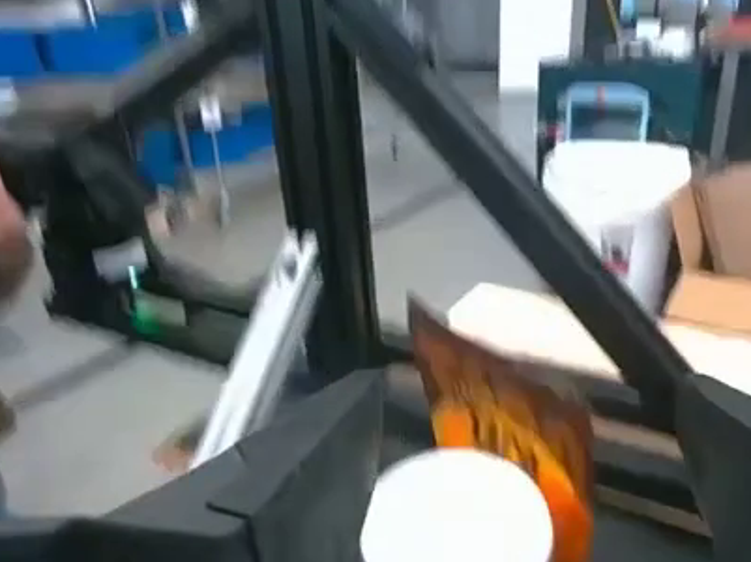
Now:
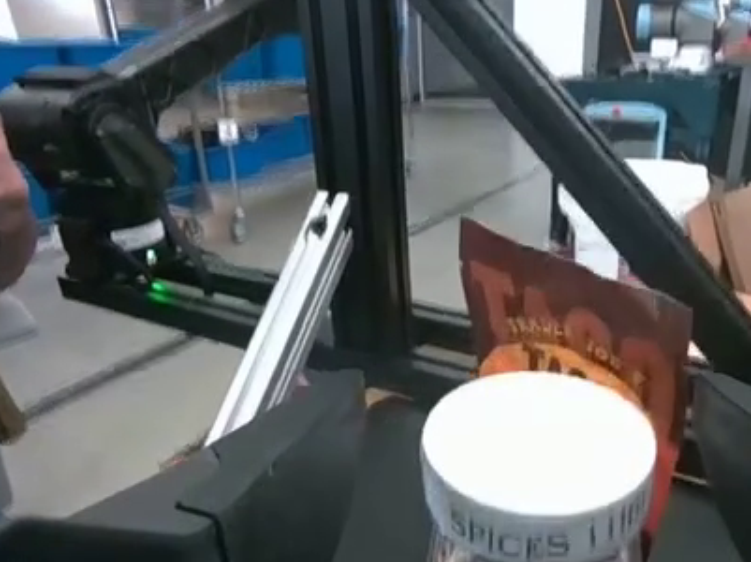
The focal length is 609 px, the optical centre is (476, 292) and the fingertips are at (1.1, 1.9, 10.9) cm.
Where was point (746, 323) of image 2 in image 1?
[678, 369]
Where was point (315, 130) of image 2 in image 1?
[283, 171]
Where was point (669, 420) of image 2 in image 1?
[583, 484]
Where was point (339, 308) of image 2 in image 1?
[313, 338]
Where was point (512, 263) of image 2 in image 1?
[452, 343]
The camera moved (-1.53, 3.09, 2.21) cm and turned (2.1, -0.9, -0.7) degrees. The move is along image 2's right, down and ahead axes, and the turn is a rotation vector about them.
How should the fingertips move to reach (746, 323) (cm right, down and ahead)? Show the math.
Same point in image 1: (678, 369)
Lens distortion: small
Without the rotation = (678, 369) rotated by (-2.1, 0.9, 0.7) degrees = (689, 395)
Disparity in y = 395 - 323 = 72 px
Pixels from centre = 395 - 292 = 103 px
Depth = (focal length × move down - pixels from centre × move ahead) / disparity = (609 × 3.09 - 103 × 2.21) / 72 = (1881.81 - 227.63) / 72 = 1654.18 / 72 = 23.0 cm
Right of the camera = (x - centre x) × depth / focal length = (746 - 476) × 23.0 / 609 = 10.2 cm
Down from the camera = (y - centre y) × depth / focal length = (323 - 292) × 23.0 / 609 = 1.2 cm
From the fingertips = (right, down, depth) - fingertips = (10.2, 1.2, 23.0) - (1.1, 1.9, 10.9) = (9.1, -0.7, 12.1) cm
Would closing now pinch that exact spot? no
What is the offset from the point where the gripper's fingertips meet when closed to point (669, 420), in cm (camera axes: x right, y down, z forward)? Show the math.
Same point in image 1: (583, 484)
Lens distortion: small
Without the rotation = (583, 484) rotated by (-2.1, 0.9, 0.7) degrees = (592, 511)
Disparity in y = 511 - 420 = 91 px
Pixels from centre = 511 - 292 = 219 px
Depth = (focal length × move down - pixels from centre × move ahead) / disparity = (609 × 3.09 - 219 × 2.21) / 91 = (1881.81 - 483.99) / 91 = 1397.82 / 91 = 15.4 cm
Right of the camera = (x - centre x) × depth / focal length = (669 - 476) × 15.4 / 609 = 4.9 cm
Down from the camera = (y - centre y) × depth / focal length = (420 - 292) × 15.4 / 609 = 3.2 cm
From the fingertips = (right, down, depth) - fingertips = (4.9, 3.2, 15.4) - (1.1, 1.9, 10.9) = (3.8, 1.3, 4.5) cm
Would closing now pinch that exact spot? no
